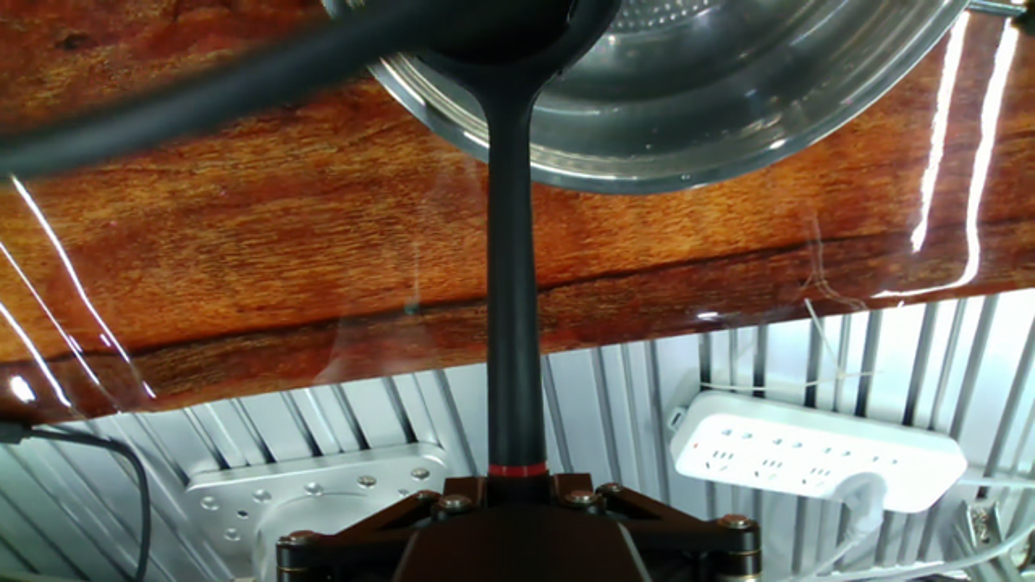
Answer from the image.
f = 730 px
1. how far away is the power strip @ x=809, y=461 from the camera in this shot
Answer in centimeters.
The depth of the power strip @ x=809, y=461 is 58.9 centimeters.
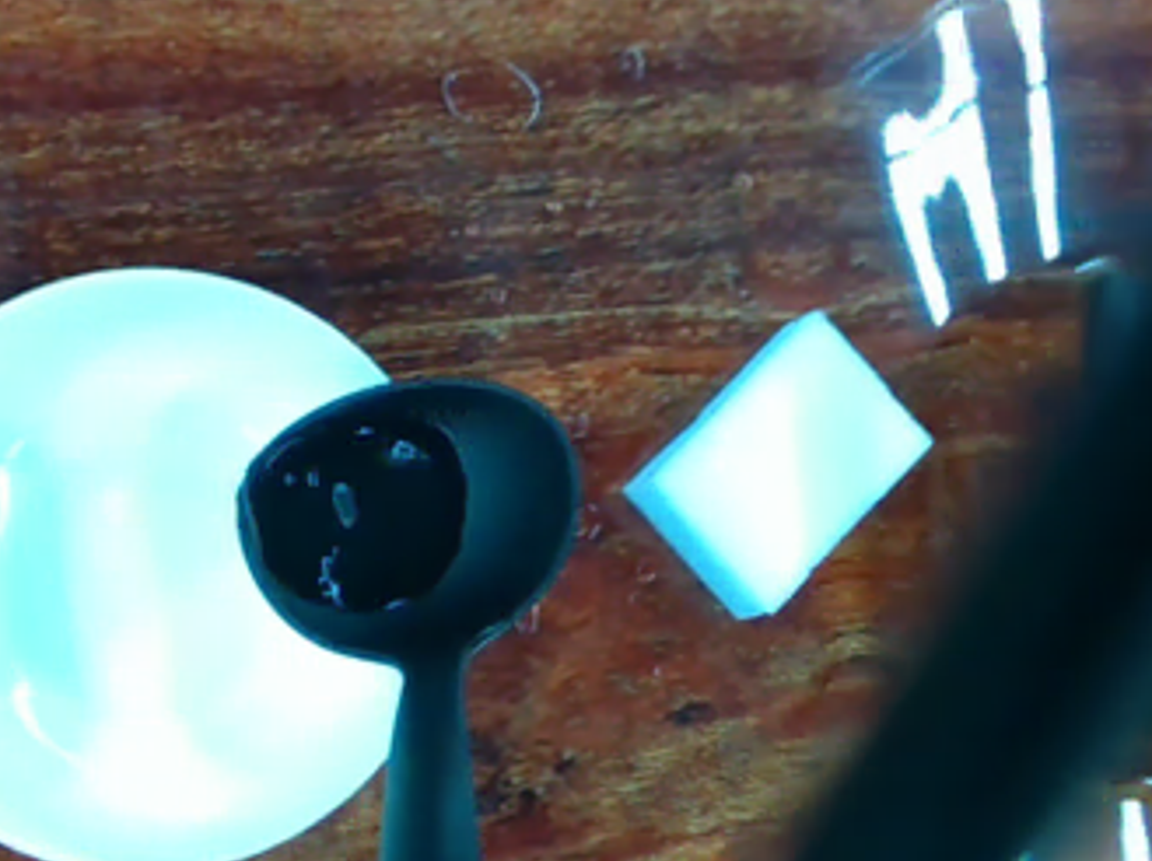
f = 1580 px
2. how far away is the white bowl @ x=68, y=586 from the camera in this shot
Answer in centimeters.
The depth of the white bowl @ x=68, y=586 is 53.9 centimeters.
